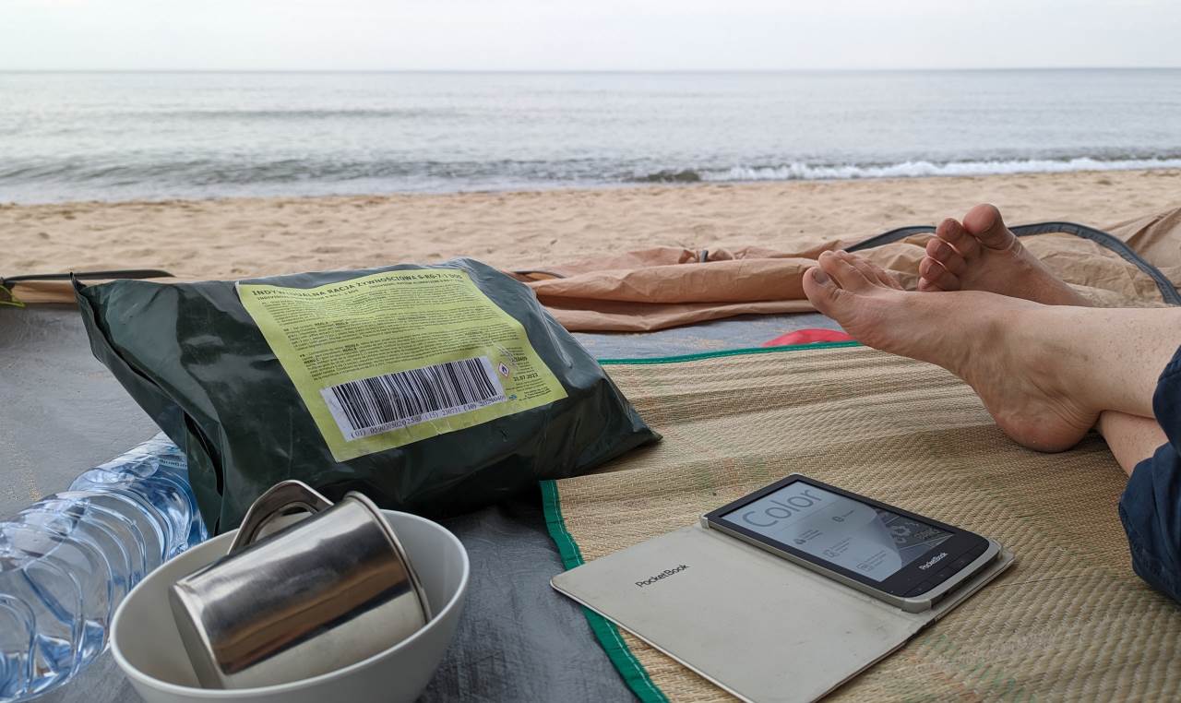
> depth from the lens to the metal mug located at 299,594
That's 18.2 in.
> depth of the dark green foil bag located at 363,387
That's 25.9 in.
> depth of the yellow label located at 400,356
That's 26.8 in.
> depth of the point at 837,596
That's 22.2 in.
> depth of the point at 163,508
That's 26.7 in.
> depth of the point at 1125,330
That's 25.9 in.
